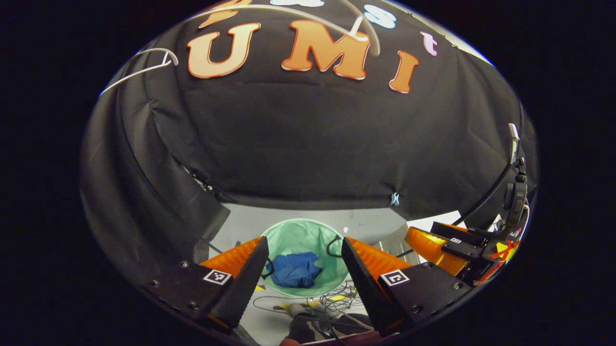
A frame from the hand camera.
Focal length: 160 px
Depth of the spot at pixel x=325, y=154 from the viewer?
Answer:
81.5cm.
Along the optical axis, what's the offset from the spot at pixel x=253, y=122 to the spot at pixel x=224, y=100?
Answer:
-11.8cm.
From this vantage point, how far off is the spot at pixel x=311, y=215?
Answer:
113.6cm.
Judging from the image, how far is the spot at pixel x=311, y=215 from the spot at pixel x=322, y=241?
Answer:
49.7cm.
